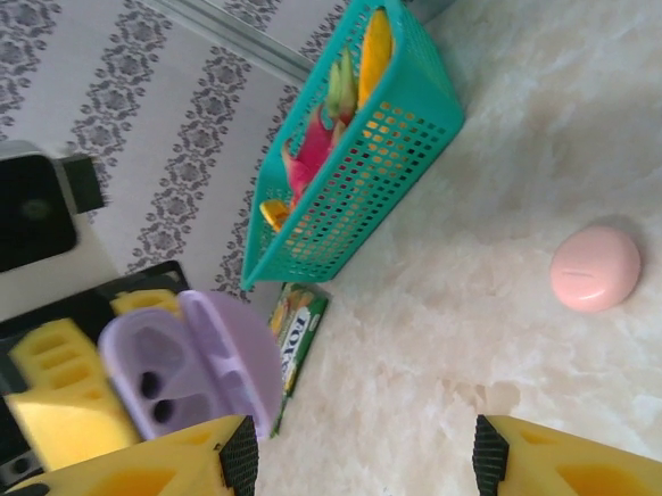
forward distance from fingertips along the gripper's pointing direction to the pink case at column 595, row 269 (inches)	6
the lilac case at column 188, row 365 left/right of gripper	left
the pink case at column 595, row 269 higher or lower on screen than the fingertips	higher
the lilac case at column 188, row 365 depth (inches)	5
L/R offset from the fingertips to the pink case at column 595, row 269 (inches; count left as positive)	-5
